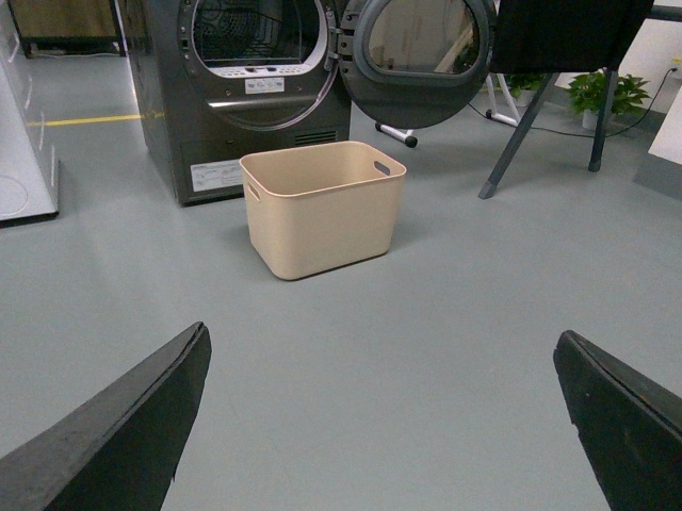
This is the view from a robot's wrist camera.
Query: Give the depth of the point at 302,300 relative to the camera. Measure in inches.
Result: 40.0
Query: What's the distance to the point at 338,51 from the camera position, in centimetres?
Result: 124.7
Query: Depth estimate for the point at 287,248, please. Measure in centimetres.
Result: 101.9
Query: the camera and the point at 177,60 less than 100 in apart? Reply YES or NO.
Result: YES.
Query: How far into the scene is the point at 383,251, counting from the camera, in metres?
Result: 1.172
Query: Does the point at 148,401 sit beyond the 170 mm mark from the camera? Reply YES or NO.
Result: NO.
